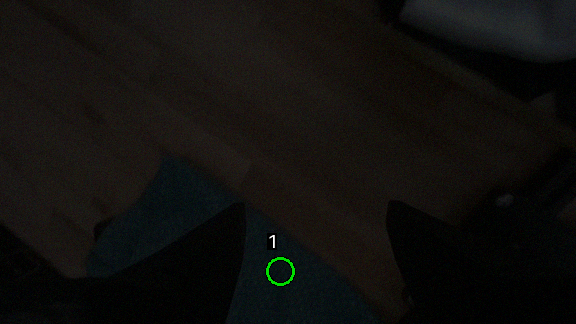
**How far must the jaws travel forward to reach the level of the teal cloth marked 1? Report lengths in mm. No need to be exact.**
127 mm

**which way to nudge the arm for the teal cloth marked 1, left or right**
Left

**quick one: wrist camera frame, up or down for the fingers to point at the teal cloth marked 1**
Down

